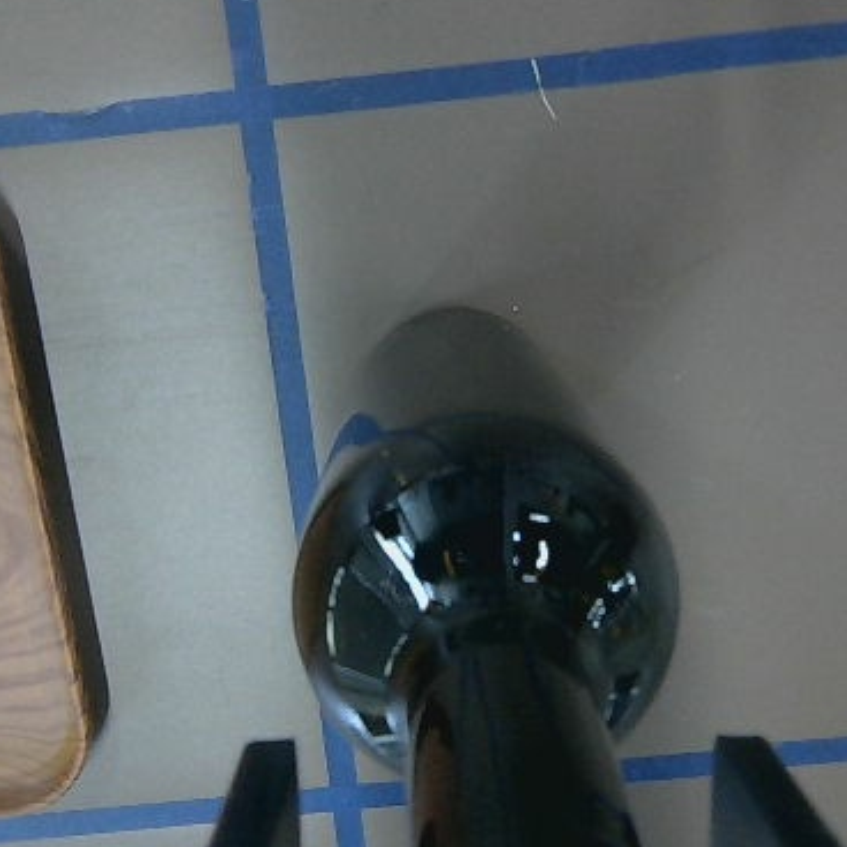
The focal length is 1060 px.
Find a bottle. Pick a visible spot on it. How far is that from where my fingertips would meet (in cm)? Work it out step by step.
Where the fingertips would meet: pixel (502, 793), depth: about 16.0 cm
Bottle: pixel (489, 604), depth: about 17.1 cm
Ahead = object depth - fingertip depth = 17.1 - 16.0 = 1.1 cm
Right of the fingertips: about -0.1 cm
Down from the fingertips: about -2.7 cm
Distance = sqrt(ahead^2 + right^2 + down^2) = sqrt(1.1^2 + (-0.1)^2 + (-2.7)^2) = 2.9 cm
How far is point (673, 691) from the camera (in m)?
0.371
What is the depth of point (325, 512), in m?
0.197
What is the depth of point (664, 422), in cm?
34.7
